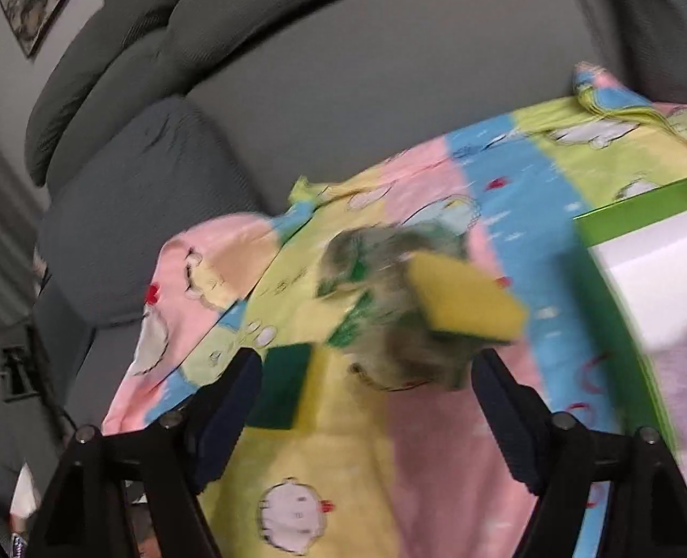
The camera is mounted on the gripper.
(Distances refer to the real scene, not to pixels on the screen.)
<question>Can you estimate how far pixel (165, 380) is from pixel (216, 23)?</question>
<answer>58.9 centimeters.</answer>
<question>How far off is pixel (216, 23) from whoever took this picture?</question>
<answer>41.1 centimeters.</answer>
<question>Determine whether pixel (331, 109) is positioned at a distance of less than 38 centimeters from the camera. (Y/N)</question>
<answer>N.</answer>
